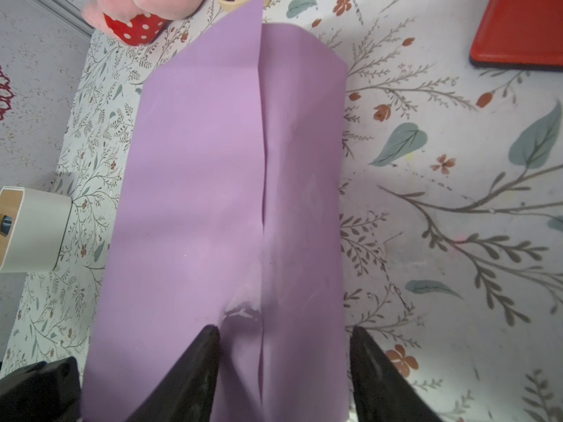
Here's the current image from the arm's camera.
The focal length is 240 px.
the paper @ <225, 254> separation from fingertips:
4.0 cm
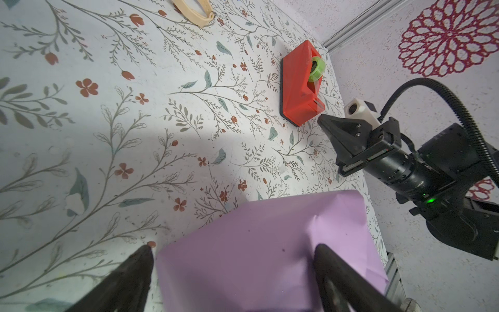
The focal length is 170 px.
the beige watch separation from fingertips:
29.3 cm
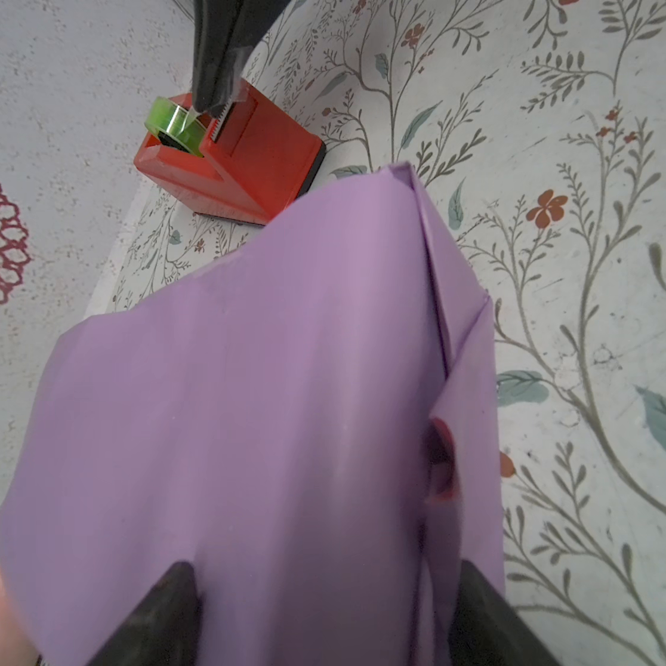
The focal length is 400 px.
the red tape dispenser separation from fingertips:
21.5 cm
